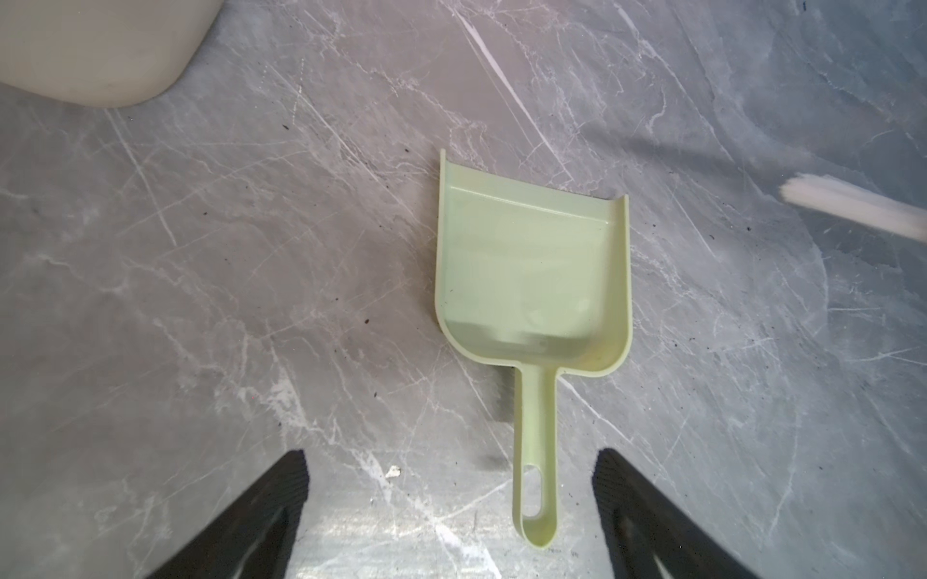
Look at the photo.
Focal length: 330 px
**how much further forward from the gripper tips to the pale green plastic dustpan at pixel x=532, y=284
Give it in inches.**
Approx. 4.9 inches

**How far does the pale green plastic dustpan sit to either side of the jaws, in inches?**
Right by 2.1 inches

